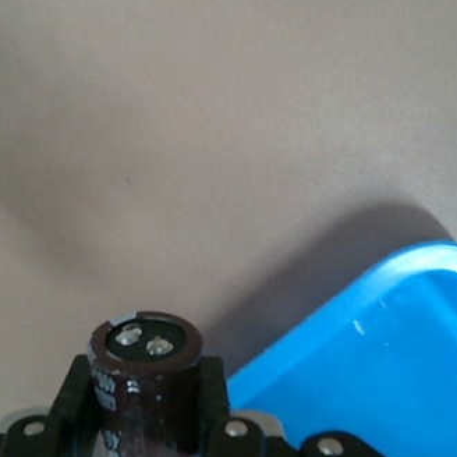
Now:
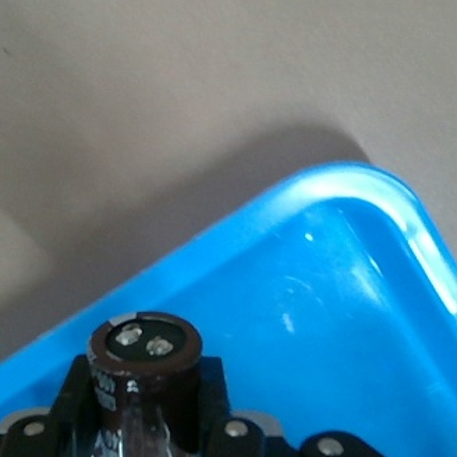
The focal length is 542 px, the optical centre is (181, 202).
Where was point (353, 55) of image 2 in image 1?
[421, 142]
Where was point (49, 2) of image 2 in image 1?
[161, 134]
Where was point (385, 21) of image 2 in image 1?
[446, 112]
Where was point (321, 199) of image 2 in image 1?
[413, 274]
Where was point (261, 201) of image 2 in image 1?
[362, 282]
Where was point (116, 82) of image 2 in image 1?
[222, 191]
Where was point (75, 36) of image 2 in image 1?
[185, 158]
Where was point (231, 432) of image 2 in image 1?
on the gripper
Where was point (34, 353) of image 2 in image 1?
hidden
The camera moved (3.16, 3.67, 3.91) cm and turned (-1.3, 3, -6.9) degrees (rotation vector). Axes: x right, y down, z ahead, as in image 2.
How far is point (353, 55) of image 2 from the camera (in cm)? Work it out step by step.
In image 1: (421, 142)
Lens distortion: small
Without the rotation = (421, 142) rotated by (1.3, -3, 6.9) degrees = (394, 158)
Disparity in y = 158 - 55 = 103 px
Pixels from centre = 158 - 202 = -44 px
Depth = (focal length · move down - pixels from centre · move ahead) / disparity = (542 · 3.67 - (-44) · 3.91) / 103 = (1989.14 - (-172.04)) / 103 = 2161.18 / 103 = 21.0 cm
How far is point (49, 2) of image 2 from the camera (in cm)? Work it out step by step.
In image 1: (161, 134)
Lens distortion: small
Without the rotation = (161, 134) rotated by (1.3, -3, 6.9) degrees = (142, 118)
Disparity in y = 118 - 2 = 116 px
Pixels from centre = 118 - 202 = -84 px
Depth = (focal length · move down - pixels from centre · move ahead) / disparity = (542 · 3.67 - (-84) · 3.91) / 116 = (1989.14 - (-328.44)) / 116 = 2317.58 / 116 = 20.0 cm
